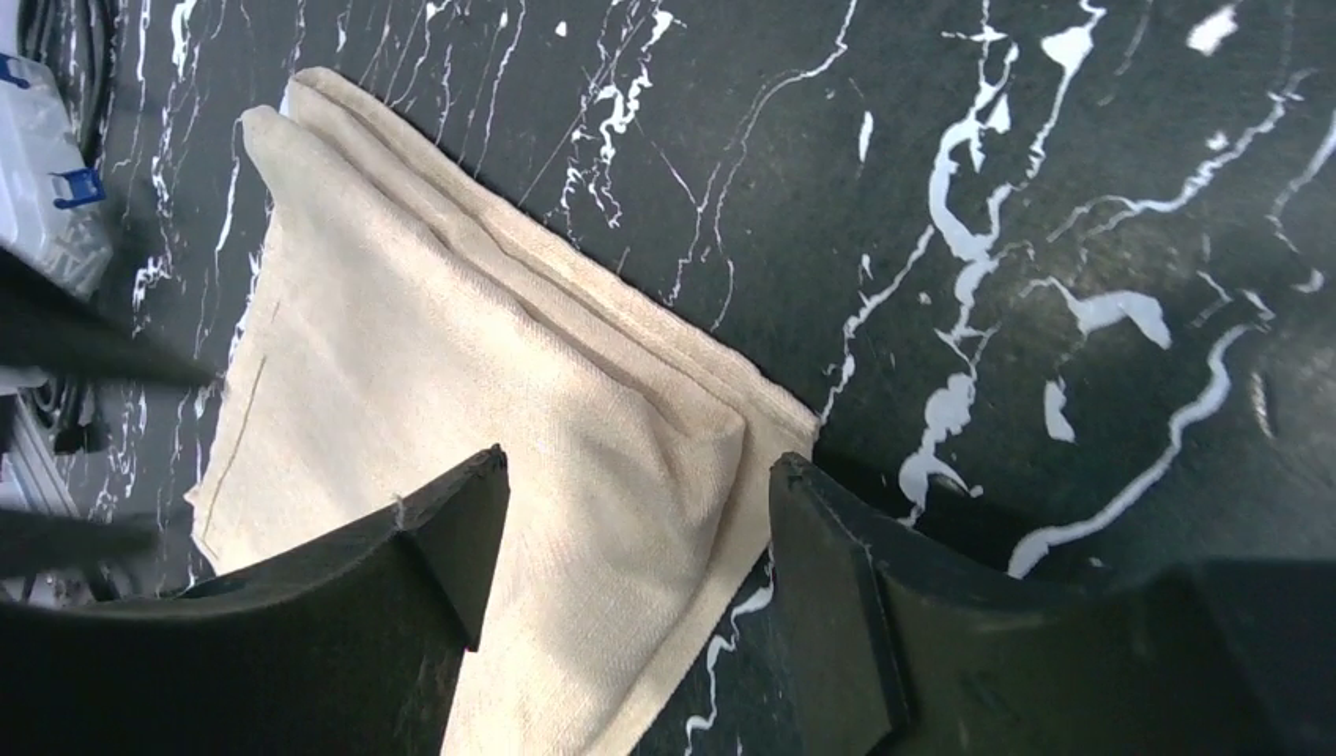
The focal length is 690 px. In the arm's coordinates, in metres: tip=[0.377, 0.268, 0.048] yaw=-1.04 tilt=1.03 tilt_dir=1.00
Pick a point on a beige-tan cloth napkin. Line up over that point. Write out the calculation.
Beige-tan cloth napkin: at (448, 339)
Where the gripper would land: (685, 457)
Error right in the image ≈ -0.088 m
Error up in the image ≈ 0.033 m
Image right, in the arm's axes = (cos(yaw), sin(yaw)) = (cos(-1.04), sin(-1.04)) = (0.506, -0.862)
Image up, in the arm's axes = (-sin(yaw), cos(yaw)) = (0.862, 0.506)
Move = error right · image right + error up · image up = -0.088 · (0.506, -0.862) + 0.033 · (0.862, 0.506) = (-0.016, 0.093) m
New position = tip + move = (0.377, 0.268) + (-0.016, 0.093) = (0.361, 0.361) m
Length of the move = √((-0.016)² + 0.093²) = 0.094 m
Lined up to begin with (within 0.02 m)? 0.094 ≥ 0.02, so no
